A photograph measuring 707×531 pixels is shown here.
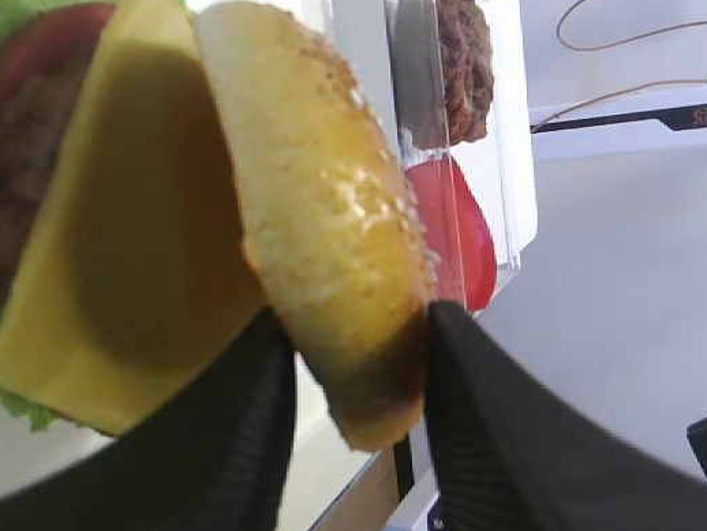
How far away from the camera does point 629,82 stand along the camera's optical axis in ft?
4.262

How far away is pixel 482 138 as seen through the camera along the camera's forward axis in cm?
36.7

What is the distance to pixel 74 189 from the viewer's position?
11.5 centimetres

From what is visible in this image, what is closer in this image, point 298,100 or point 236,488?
point 236,488

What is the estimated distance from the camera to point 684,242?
1517 mm

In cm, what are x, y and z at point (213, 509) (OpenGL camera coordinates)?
(-1.2, -2.2, -6.1)

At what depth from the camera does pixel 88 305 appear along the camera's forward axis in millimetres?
117

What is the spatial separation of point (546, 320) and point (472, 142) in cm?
141.1

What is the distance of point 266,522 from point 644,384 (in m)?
1.685

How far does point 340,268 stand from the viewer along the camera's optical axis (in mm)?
102

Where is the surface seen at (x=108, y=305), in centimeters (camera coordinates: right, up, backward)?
(-4.4, -0.7, -12.0)

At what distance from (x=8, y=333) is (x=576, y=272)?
1.645 metres

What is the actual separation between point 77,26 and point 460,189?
0.732 feet

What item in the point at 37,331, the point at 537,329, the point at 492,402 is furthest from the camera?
the point at 537,329

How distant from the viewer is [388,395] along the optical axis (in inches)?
4.55

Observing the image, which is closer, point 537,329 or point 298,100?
point 298,100

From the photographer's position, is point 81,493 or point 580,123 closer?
point 81,493

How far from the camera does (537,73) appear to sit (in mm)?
1396

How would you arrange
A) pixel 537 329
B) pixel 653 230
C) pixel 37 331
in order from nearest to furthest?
pixel 37 331 < pixel 653 230 < pixel 537 329

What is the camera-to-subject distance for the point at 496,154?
16.81 inches

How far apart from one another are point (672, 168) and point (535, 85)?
381 millimetres

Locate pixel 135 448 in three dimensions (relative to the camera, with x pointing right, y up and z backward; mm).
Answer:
(-23, -19, -74)
